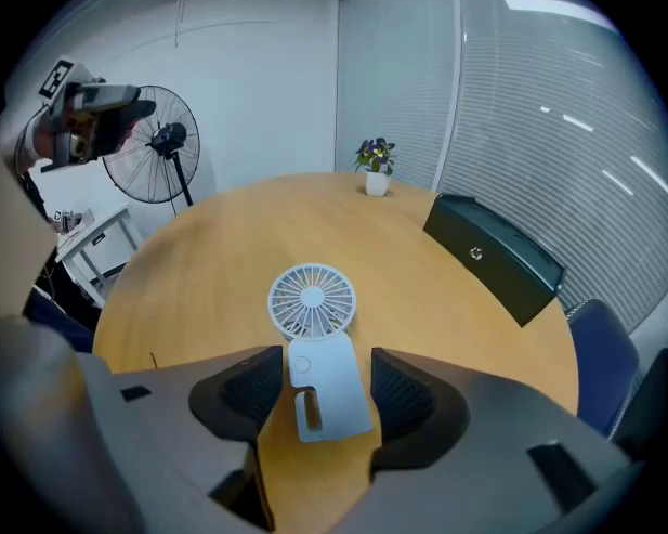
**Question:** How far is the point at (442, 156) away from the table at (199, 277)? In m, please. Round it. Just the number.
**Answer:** 1.01

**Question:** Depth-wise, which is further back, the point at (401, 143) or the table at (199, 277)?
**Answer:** point at (401, 143)

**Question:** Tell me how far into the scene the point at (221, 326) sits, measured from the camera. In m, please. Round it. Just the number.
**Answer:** 0.14

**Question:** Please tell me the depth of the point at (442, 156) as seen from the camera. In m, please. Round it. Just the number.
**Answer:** 0.63

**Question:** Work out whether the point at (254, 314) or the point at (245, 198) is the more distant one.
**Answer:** point at (245, 198)

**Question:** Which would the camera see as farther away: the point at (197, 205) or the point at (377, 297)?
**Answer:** point at (197, 205)

